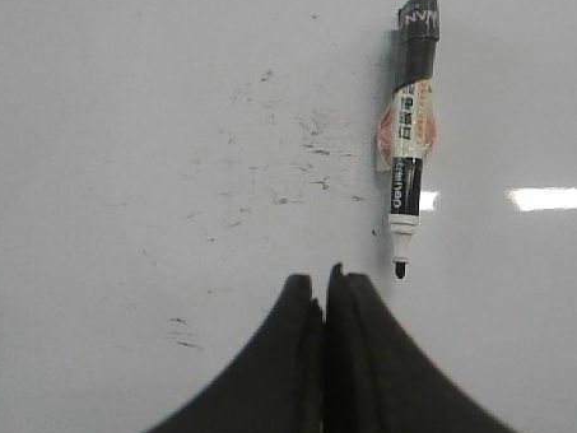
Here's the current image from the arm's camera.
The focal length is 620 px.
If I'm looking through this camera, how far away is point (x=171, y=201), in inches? 13.3 in.
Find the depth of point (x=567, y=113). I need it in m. 0.326 m.
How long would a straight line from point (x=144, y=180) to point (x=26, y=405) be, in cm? 12.8 cm.
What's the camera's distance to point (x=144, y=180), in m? 0.338 m.
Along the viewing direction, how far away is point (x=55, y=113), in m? 0.345 m.
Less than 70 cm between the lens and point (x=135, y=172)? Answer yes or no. Yes.
